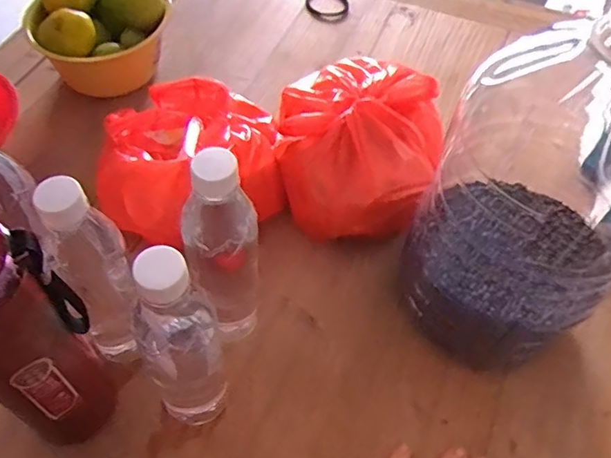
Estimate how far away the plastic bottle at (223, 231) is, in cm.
46.8
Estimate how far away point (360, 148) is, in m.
0.557
